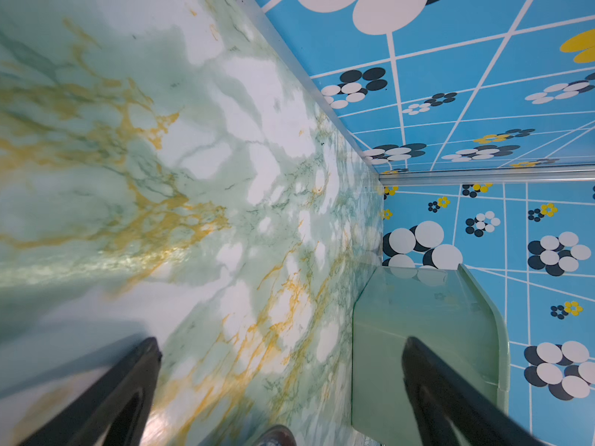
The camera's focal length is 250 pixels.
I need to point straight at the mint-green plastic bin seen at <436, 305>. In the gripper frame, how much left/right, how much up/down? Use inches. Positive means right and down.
[10.0, 8.9]
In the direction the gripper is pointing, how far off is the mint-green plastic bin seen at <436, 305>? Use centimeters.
22.8
